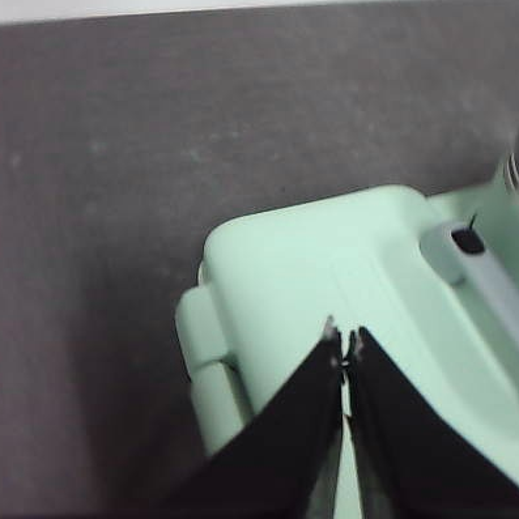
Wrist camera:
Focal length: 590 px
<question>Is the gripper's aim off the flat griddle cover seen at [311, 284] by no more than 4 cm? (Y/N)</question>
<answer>N</answer>
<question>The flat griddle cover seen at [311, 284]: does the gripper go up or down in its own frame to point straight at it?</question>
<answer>down</answer>
